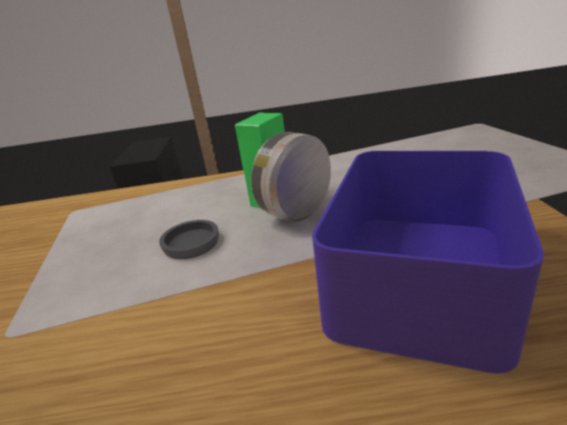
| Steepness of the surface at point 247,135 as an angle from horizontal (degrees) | 90 |
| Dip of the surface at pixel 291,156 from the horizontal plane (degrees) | 89 |
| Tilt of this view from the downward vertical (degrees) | 62 |
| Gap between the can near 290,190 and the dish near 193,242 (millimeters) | 44 |
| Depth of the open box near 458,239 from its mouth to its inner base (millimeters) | 69 |
